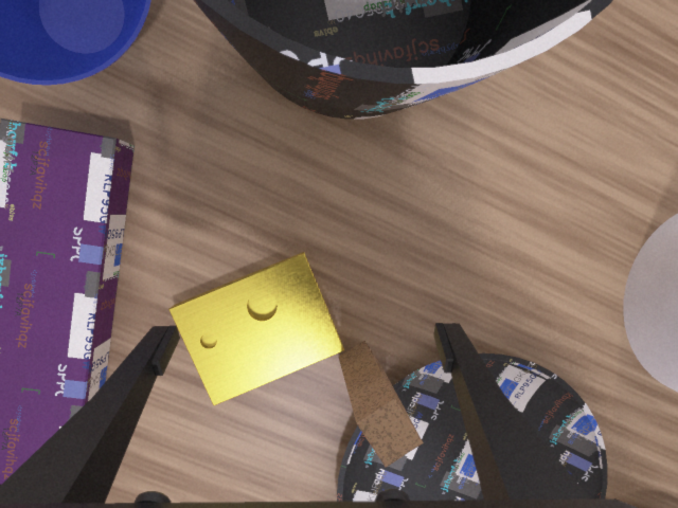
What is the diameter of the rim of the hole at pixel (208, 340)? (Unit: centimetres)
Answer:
0.9
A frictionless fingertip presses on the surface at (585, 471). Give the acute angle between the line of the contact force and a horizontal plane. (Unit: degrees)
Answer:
67
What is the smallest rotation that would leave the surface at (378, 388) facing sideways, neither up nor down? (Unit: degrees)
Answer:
0
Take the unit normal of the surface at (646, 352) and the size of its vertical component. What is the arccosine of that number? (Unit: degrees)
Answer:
88
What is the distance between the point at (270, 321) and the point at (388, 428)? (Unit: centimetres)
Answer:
8.8
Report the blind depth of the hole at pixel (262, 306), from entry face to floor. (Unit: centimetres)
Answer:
0.6
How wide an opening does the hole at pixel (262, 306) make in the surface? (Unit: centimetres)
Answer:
1.6
